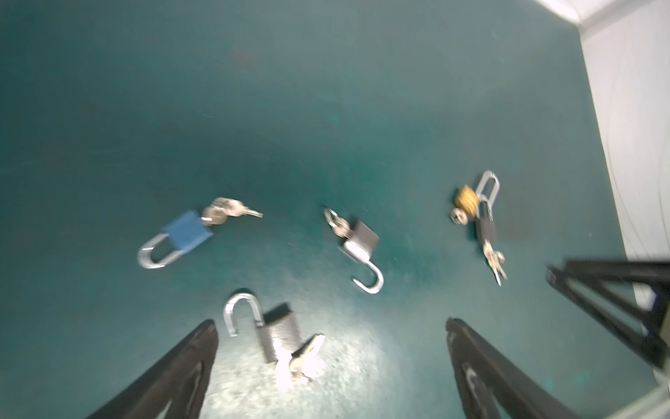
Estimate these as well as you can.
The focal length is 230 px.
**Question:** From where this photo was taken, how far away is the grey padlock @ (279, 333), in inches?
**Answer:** About 7.7 inches.

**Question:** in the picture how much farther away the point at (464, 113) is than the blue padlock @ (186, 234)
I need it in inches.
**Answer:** Depth difference is 6.5 inches.

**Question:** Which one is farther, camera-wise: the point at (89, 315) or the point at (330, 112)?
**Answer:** The point at (330, 112) sits farther back.

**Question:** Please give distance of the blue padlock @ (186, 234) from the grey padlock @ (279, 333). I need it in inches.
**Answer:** Around 4.2 inches.

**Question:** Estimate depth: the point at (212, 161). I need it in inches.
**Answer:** Roughly 8.2 inches from the viewpoint.

